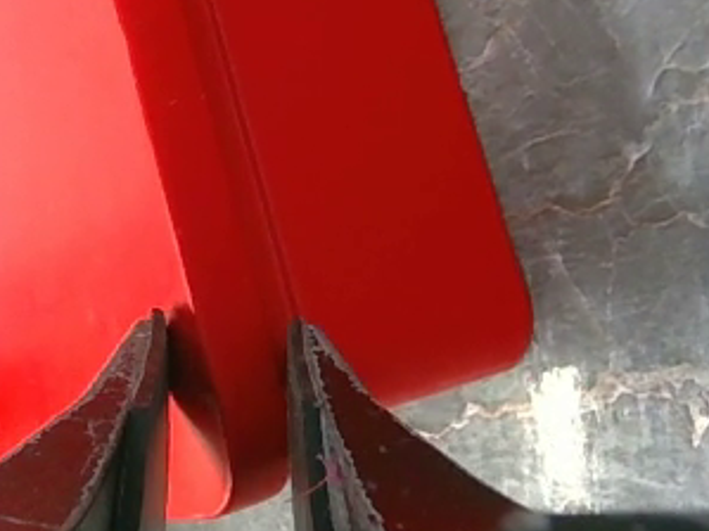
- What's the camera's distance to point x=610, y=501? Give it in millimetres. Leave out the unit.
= 182
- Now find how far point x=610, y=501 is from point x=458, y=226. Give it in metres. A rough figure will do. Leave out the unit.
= 0.06
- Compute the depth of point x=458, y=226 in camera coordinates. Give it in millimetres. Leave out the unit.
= 171
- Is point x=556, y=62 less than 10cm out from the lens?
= No.
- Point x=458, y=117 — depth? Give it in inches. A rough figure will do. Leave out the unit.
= 7
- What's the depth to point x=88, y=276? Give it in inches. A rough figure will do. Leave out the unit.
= 7
